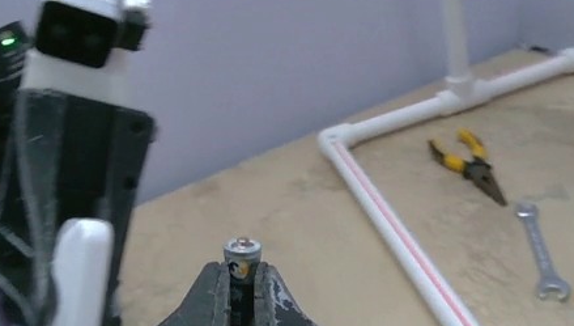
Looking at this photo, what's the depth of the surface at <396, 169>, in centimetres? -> 70.9
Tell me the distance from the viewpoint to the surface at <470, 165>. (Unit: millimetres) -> 652
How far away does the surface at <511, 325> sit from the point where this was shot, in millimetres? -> 456
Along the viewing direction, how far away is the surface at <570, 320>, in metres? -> 0.447
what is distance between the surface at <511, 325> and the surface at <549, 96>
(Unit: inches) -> 16.3
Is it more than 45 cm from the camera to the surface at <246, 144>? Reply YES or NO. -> YES.
